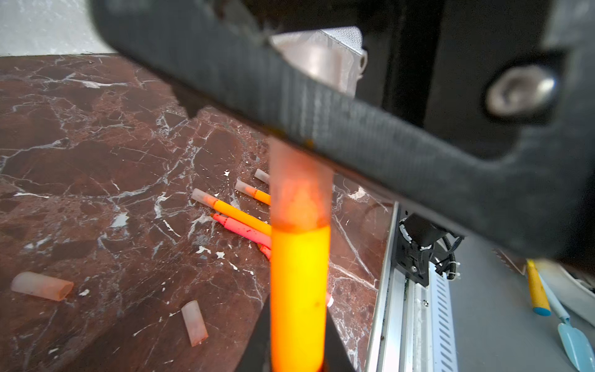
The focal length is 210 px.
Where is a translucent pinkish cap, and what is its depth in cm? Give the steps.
Position in the image: (201, 197)
Edges: (192, 192), (214, 203)
Apparent span = √((214 - 192)² + (203 - 192)²) = 25 px
Real span ≈ 3.4 cm
Distance = focal length × real span / apparent span = 210 × 3.4 / 25 = 28.6 cm
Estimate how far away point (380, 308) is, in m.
0.311
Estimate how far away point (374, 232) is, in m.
0.414
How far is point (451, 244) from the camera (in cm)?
46.2
